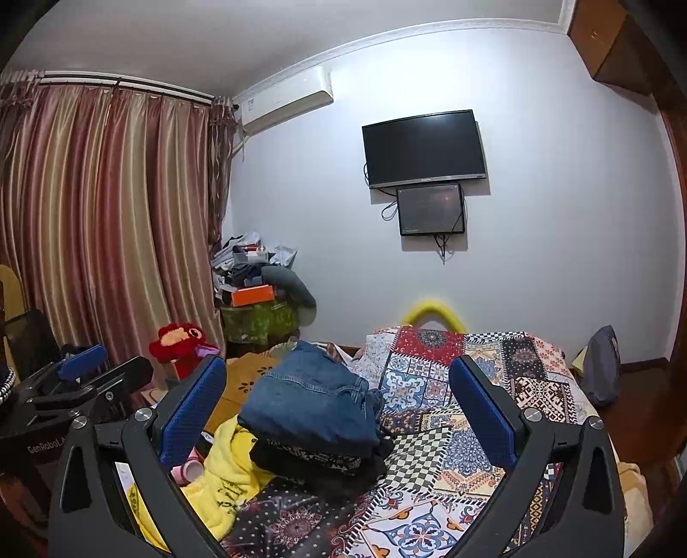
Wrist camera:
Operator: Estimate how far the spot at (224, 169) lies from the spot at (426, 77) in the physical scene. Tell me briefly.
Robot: The straight-line distance between the spot at (426, 77) and the spot at (224, 169) is 1.76 meters.
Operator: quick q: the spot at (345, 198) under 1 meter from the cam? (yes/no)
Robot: no
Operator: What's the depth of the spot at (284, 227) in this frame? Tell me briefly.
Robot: The spot at (284, 227) appears at a camera distance of 1.99 meters.
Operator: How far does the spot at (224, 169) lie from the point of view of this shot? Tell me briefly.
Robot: Relative to the camera, the spot at (224, 169) sits at a depth of 2.00 meters.
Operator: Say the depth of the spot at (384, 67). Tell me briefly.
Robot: In camera coordinates, the spot at (384, 67) has a depth of 1.36 meters.
